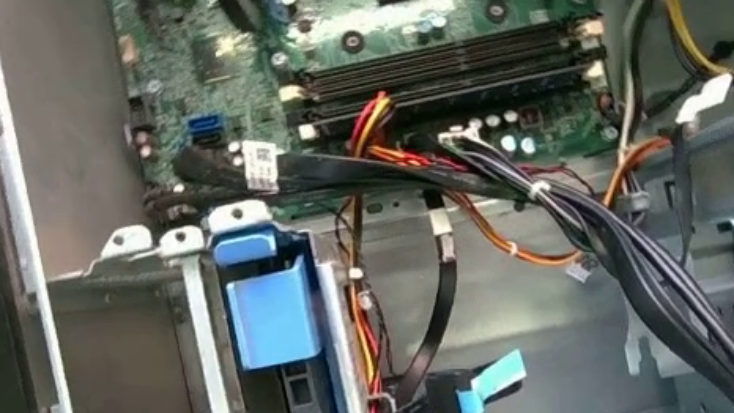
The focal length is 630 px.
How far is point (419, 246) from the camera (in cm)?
33.6
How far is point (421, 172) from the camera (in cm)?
25.5
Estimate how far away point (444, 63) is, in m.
0.31
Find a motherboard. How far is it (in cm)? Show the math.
Pixel: (270, 8)
Edges: (119, 39), (595, 9)
Apparent size = √((595 − 119)² + (39 − 9)²) = 477 px
True size ≈ 24.4 cm
Distance from the camera = focal length × true size / apparent size = 630 × 24.4 / 477 = 32.2 cm
